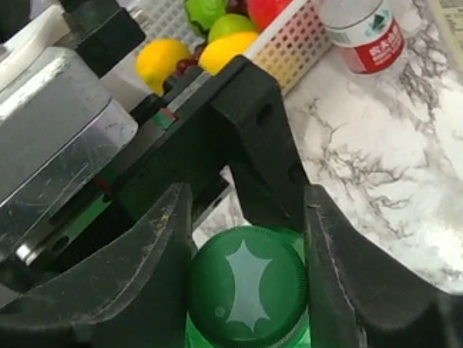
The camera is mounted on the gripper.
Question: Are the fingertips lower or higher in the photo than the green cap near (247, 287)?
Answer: Higher.

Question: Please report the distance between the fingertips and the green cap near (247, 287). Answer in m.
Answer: About 0.030m.

